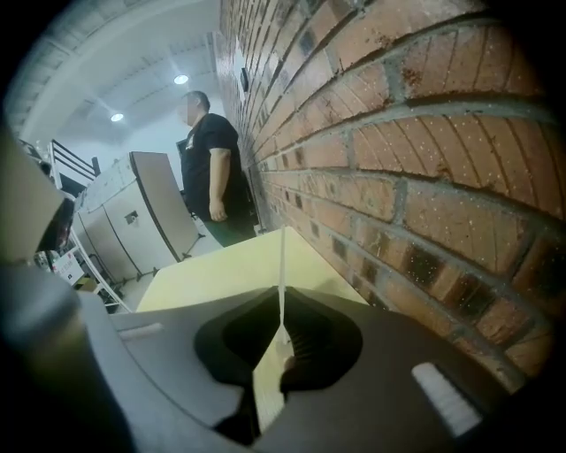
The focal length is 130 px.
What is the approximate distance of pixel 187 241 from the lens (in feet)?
7.031

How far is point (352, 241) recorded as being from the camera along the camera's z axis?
0.211 meters

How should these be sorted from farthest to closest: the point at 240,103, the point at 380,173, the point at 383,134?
1. the point at 240,103
2. the point at 380,173
3. the point at 383,134

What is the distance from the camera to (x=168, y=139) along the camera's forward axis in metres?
3.730

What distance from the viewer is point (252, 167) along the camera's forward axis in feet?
3.841

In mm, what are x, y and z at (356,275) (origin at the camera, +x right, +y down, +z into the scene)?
(139, 102, 223)

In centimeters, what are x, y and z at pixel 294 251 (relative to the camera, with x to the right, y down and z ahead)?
(3.5, 9.4, 40.5)

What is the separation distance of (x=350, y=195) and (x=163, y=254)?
2541 mm

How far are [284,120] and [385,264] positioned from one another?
0.359 metres

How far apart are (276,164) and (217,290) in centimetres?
45.1

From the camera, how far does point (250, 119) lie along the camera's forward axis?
0.592 m

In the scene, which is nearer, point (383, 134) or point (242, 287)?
point (383, 134)

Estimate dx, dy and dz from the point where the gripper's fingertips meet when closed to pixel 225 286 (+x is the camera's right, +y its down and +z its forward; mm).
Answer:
(-147, 123, 219)

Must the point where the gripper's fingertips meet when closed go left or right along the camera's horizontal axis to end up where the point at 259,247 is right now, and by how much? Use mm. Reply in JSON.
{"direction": "left", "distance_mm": 76}

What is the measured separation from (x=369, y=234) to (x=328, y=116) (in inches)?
7.02

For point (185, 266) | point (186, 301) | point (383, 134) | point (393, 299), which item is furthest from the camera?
point (185, 266)

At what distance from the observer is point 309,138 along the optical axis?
8.75 inches

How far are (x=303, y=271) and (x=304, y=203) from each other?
0.576 ft

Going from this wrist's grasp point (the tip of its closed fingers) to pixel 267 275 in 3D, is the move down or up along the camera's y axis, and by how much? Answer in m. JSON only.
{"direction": "down", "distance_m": 0.090}

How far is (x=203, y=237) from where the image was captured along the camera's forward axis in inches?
102.00

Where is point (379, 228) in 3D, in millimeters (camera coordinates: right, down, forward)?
(124, 9, 149)

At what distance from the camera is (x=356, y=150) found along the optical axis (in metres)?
0.142

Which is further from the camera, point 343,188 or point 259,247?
point 259,247

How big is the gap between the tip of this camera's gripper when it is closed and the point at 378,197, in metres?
0.148

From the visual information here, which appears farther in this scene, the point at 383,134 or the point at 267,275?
the point at 267,275

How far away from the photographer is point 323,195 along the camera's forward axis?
25.5cm

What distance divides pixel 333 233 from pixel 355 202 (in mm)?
99
